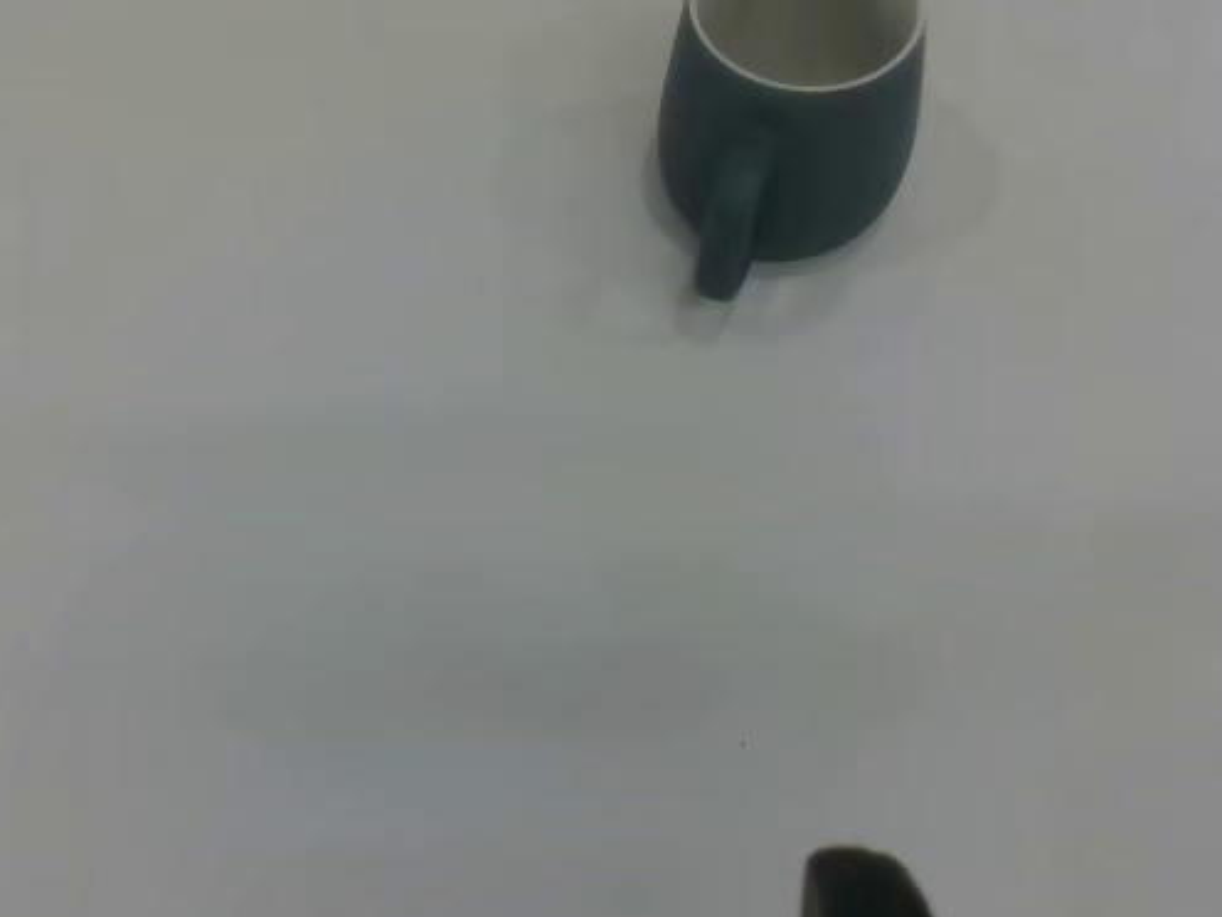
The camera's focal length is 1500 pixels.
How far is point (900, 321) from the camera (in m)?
0.512
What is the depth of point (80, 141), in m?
0.538
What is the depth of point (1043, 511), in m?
0.482
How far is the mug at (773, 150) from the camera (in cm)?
50.8
